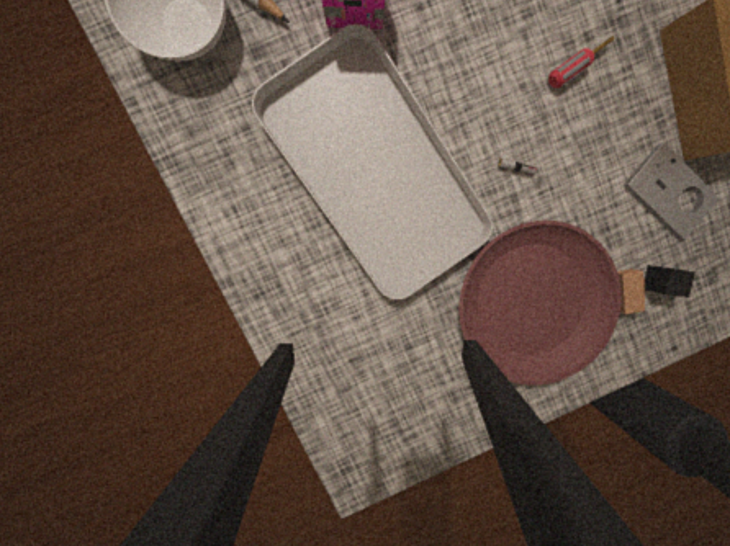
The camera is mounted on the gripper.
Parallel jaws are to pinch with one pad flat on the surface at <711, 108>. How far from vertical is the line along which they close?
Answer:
90 degrees
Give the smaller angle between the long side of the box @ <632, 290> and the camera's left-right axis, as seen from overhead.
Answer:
81 degrees
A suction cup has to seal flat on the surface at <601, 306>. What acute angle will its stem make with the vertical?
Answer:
38 degrees
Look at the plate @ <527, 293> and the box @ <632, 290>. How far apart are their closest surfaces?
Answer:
0.4 in
